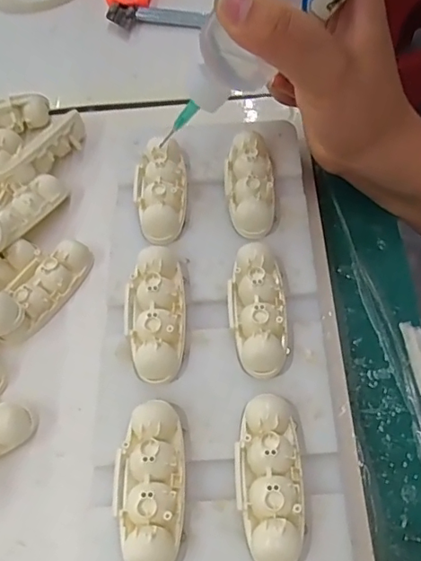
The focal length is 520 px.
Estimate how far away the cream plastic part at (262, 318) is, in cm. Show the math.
Edges: (252, 242), (262, 378)
Physical span ≈ 6.2 cm
Span in pixels = √((262 − 252)² + (378 − 242)²) = 136 px
Depth = focal length × physical span / span in pixels = 520 × 6.2 / 136 = 23.7 cm
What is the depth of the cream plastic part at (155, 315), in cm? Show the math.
Edges: (156, 246), (155, 384)
Physical span ≈ 6.2 cm
Span in pixels = √((156 − 155)² + (384 − 246)²) = 138 px
Depth = focal length × physical span / span in pixels = 520 × 6.2 / 138 = 23.4 cm
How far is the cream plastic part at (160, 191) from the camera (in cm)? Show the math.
Edges: (157, 138), (157, 245)
Physical span ≈ 5.5 cm
Span in pixels = 245 − 138 = 107 px
Depth = focal length × physical span / span in pixels = 520 × 5.5 / 107 = 26.7 cm
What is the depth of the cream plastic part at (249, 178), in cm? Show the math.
Edges: (246, 130), (253, 240)
Physical span ≈ 5.6 cm
Span in pixels = √((253 − 246)² + (240 − 130)²) = 110 px
Depth = focal length × physical span / span in pixels = 520 × 5.6 / 110 = 26.5 cm
